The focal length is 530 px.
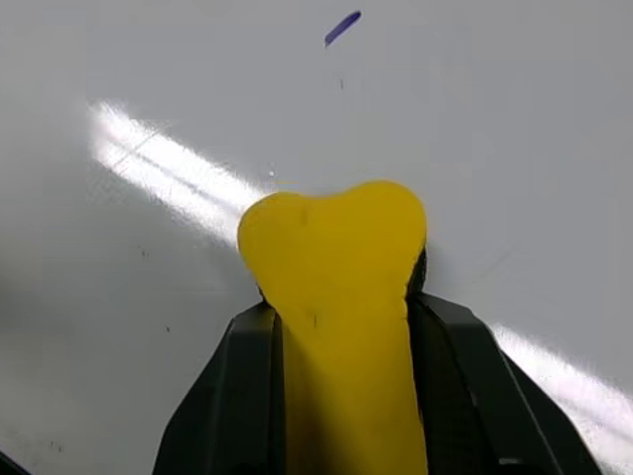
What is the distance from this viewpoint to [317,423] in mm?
87

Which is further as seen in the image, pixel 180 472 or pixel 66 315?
pixel 66 315

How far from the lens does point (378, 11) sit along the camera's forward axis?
0.13 m

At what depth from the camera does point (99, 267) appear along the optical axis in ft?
0.38

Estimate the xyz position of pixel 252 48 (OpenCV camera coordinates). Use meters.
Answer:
(-0.015, -0.044, 0.127)

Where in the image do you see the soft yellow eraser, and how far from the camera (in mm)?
[341, 338], 89 mm

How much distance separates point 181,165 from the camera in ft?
0.40

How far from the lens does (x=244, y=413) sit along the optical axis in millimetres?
66

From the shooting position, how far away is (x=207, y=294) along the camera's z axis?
0.379 ft

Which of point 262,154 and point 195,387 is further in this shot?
point 262,154

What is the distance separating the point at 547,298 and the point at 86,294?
9.9 cm

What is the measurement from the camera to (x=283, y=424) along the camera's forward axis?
82mm

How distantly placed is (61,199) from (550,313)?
4.36 inches

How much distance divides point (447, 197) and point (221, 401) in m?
0.07

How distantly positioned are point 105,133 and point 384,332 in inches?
3.21

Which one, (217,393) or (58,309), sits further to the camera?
(58,309)

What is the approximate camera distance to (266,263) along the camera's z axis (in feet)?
0.31

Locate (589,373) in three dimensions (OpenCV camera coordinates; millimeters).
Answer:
(54, 27, 105)
